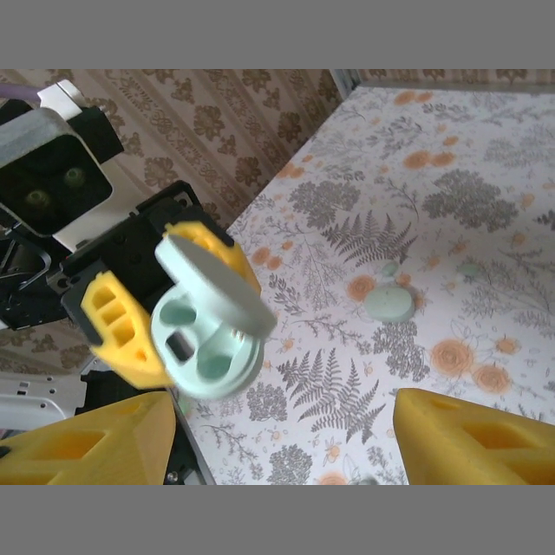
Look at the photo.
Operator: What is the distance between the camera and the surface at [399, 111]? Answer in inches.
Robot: About 24.8 in.
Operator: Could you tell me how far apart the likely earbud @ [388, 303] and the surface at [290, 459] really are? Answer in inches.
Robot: About 8.7 in.
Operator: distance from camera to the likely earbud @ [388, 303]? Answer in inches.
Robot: About 16.0 in.
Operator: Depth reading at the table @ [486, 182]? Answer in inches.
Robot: About 17.9 in.
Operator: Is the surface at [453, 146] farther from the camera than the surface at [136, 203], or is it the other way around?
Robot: The surface at [453, 146].
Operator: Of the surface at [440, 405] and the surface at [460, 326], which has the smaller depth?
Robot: The surface at [440, 405].
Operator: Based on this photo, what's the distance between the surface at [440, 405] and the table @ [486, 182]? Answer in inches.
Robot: About 18.7 in.
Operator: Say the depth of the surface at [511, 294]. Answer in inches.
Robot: About 14.4 in.
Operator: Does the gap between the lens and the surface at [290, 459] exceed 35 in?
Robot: No.
